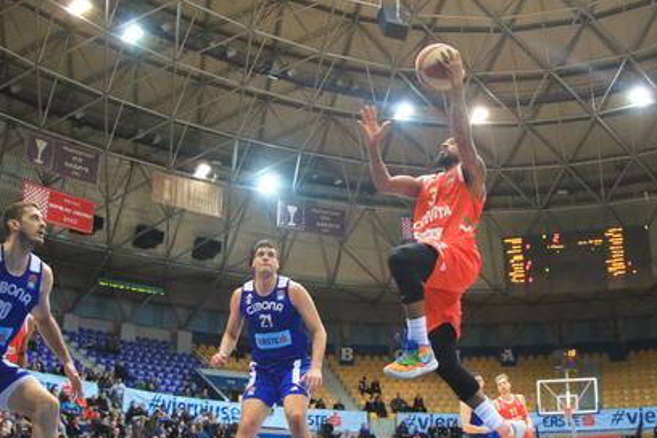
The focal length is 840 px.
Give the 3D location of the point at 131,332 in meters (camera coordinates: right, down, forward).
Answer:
(-7.07, 4.08, 30.11)

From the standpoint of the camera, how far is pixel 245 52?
25877 mm

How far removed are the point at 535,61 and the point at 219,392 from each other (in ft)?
49.3

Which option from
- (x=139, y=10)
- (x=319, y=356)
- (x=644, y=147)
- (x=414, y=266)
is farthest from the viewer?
(x=644, y=147)

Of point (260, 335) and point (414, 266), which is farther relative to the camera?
point (260, 335)

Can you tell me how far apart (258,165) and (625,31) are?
1274cm

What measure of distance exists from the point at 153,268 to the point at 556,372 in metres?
16.1

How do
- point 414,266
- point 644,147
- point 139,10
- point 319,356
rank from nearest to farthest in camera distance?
point 414,266 → point 319,356 → point 139,10 → point 644,147

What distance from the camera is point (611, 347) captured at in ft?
108

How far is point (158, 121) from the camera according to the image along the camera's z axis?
27954 millimetres

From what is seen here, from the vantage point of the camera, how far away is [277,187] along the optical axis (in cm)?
2825

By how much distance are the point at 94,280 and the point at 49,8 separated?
985cm

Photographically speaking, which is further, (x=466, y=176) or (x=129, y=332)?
(x=129, y=332)

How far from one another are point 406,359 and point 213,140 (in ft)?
78.9

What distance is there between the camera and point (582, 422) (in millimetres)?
28842

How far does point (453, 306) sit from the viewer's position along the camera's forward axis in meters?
5.79

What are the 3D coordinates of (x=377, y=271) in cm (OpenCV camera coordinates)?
(190, 202, 3217)

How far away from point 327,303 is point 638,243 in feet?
42.1

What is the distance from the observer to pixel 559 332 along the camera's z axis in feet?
111

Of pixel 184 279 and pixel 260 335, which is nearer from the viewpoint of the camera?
pixel 260 335

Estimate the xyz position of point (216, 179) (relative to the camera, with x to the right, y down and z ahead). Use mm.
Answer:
(-3775, -1329, 28324)

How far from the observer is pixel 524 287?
27.3m

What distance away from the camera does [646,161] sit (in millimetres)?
29692
